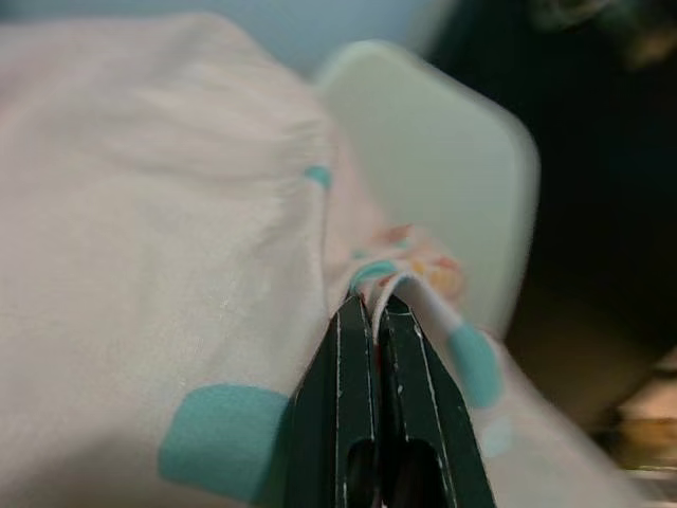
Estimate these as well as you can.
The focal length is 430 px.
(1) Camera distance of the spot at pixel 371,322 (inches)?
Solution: It's about 3.5 inches away.
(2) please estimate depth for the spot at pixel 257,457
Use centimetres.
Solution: 7.8 centimetres.
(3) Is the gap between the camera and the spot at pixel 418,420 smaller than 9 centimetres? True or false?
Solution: true
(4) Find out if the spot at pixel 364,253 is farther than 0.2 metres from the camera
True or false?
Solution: false
